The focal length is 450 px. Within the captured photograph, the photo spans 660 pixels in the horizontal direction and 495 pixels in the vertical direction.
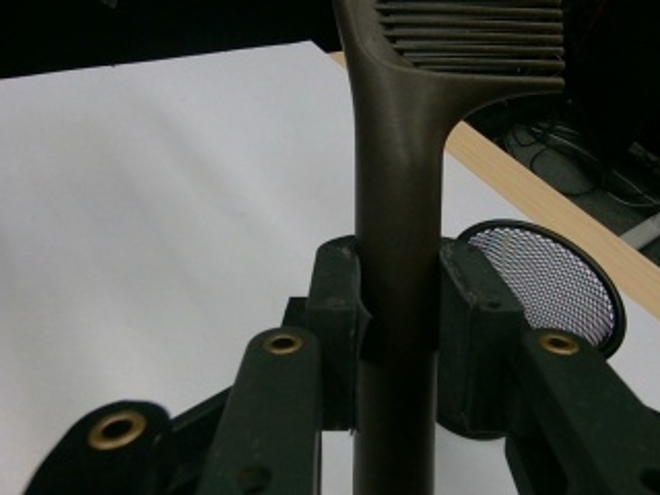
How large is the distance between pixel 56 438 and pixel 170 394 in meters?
0.055

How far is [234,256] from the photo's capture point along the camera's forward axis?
328 mm

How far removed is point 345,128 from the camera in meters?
0.462

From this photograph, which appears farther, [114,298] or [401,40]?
[114,298]

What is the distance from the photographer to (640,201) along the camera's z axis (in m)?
1.630

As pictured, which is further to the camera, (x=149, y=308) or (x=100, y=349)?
(x=149, y=308)

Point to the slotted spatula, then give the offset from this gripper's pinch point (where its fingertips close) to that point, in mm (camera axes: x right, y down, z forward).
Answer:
[397, 207], offset (-4, -15, -34)

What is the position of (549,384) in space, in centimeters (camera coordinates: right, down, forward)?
(3.0, 1.9, 6.0)

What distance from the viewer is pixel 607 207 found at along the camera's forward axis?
1.579 m

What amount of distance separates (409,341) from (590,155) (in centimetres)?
196.3

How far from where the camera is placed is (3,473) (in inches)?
8.62

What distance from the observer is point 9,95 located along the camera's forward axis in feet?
1.358

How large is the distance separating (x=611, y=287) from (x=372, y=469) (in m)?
0.194

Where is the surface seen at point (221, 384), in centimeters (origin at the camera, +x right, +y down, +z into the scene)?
(-6.2, 7.9, 26.2)

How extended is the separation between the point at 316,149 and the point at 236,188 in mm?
96

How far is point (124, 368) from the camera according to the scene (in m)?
0.261

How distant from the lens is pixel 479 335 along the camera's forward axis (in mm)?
70

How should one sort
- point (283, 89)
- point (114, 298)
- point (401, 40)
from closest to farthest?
point (401, 40) → point (114, 298) → point (283, 89)
